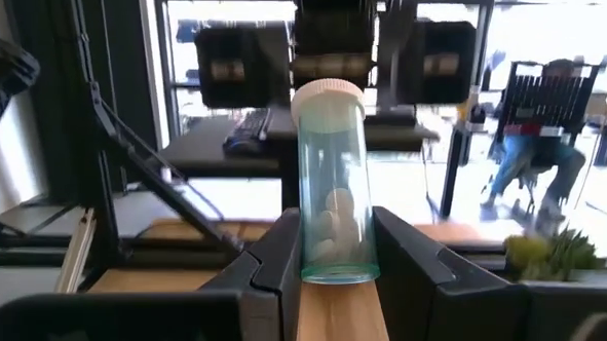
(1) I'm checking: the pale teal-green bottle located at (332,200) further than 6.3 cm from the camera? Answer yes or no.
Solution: yes
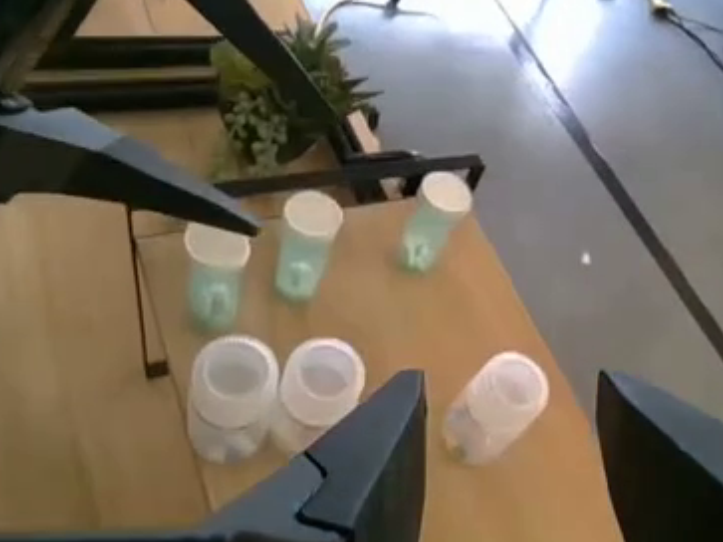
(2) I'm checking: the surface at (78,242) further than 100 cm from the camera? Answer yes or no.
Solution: no
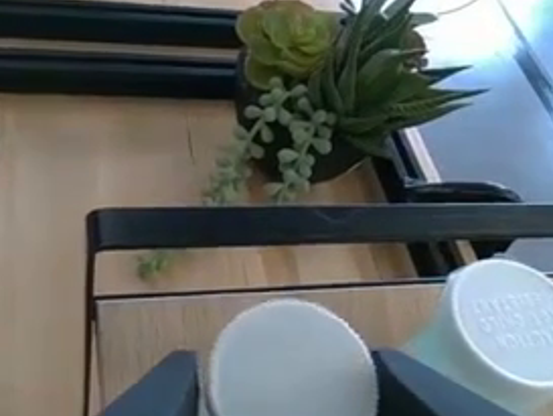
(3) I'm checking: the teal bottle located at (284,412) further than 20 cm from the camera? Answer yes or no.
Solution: no
